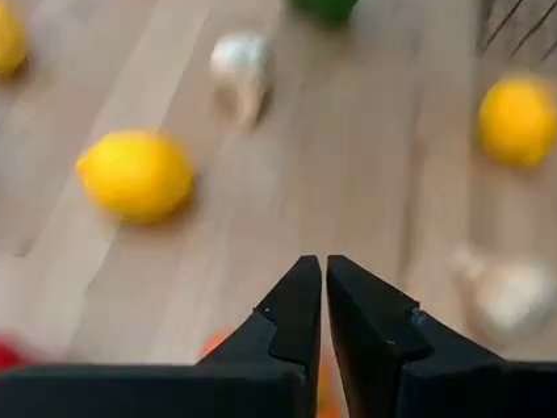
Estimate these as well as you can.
The gripper tips — how far from the yellow lemon @ (135, 174) in centimeters?

Estimated at 17.8 centimeters.

How far ahead of the fingertips is the garlic @ (241, 51), measured along the gripper's pointing direction in centimeters?

23.0 centimeters or so.

Looking at the image, how far left or right of the fingertips is the garlic @ (241, 51) in centimeters?

4.0 centimeters to the left or so.

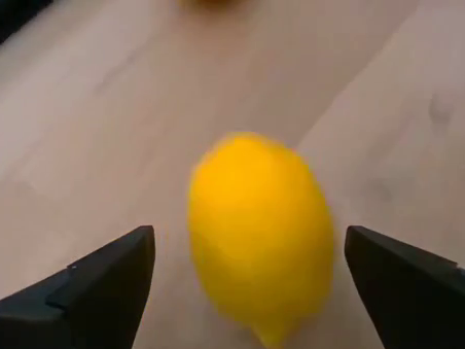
The gripper tips — how far from the yellow lemon in centimeters?

Estimated at 2.0 centimeters.

